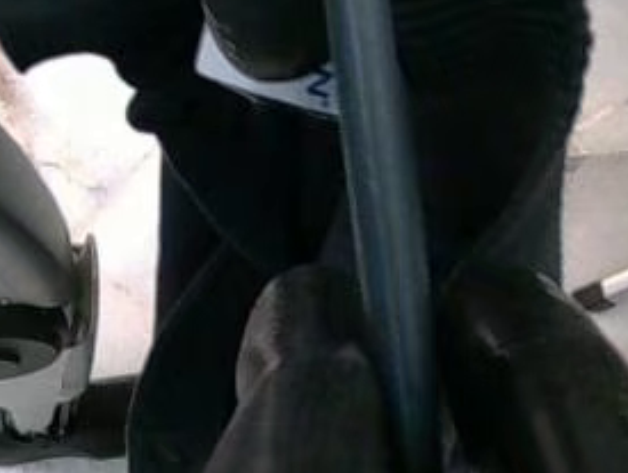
Input: Which object lies further away from the lens, the spot at column 307, row 83 or the spot at column 348, row 94?
[A] the spot at column 307, row 83 [B] the spot at column 348, row 94
Output: [A]
Input: Tell me how far into the scene the spot at column 377, row 195 sits, measured from the camera.
[A] 169 millimeters [B] 83 millimeters
Output: [B]
Input: Range to the spot at column 51, row 444?
[A] 527 millimeters [B] 743 millimeters
Output: [B]
Input: How far does the spot at column 234, row 49 lie from the point of view of this shot?
[A] 127 millimeters [B] 229 millimeters
Output: [A]
Input: Of the spot at column 62, row 122 and the spot at column 238, row 51, which one is farther from the camera?
[A] the spot at column 238, row 51 [B] the spot at column 62, row 122
Output: [B]
